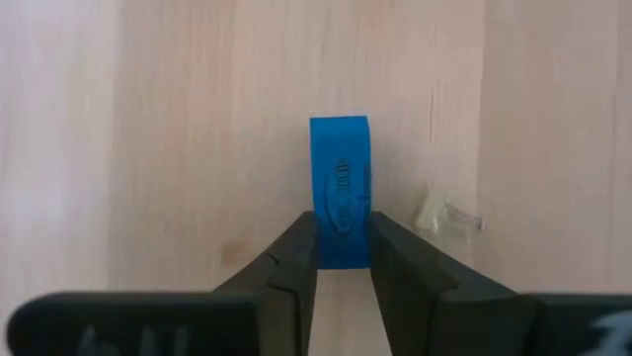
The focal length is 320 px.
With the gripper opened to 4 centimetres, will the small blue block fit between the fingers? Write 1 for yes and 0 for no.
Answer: 1
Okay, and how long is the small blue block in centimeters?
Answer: 4.9 centimetres
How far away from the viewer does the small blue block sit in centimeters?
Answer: 10.4 centimetres
